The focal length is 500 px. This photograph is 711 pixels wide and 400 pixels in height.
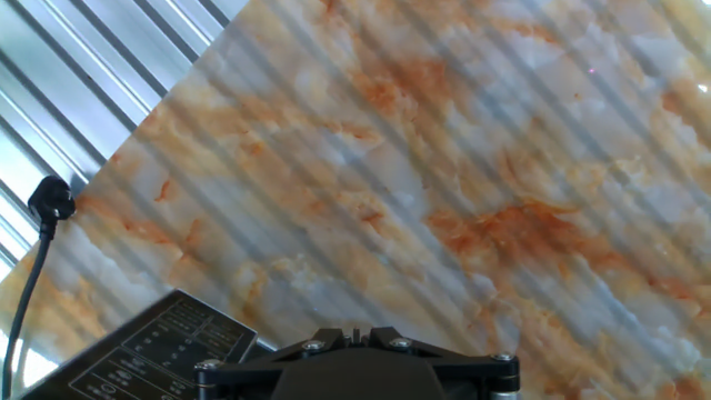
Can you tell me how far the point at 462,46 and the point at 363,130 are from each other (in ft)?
0.365

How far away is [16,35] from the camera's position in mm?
430

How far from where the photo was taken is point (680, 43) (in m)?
0.433

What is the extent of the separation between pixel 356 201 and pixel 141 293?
0.208 meters

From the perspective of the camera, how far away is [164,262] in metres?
0.447

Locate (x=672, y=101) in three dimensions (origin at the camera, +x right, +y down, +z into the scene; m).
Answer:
(0.272, -0.092, 0.437)

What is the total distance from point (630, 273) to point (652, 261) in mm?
22

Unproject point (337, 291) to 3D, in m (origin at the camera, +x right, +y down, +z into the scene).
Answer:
(-0.021, 0.076, 0.450)

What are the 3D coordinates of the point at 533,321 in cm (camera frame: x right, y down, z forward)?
(15.7, 10.3, 45.4)

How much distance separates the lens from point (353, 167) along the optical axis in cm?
44.1

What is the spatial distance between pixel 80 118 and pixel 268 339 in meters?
0.253

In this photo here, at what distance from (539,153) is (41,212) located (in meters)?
0.422

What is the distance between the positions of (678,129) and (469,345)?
0.864 feet

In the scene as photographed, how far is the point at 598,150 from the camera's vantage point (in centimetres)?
44.1

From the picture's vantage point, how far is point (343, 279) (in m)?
0.450

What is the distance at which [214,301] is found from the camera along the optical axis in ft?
1.476

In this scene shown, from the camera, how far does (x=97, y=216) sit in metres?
0.443

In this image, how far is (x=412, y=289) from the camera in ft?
1.479
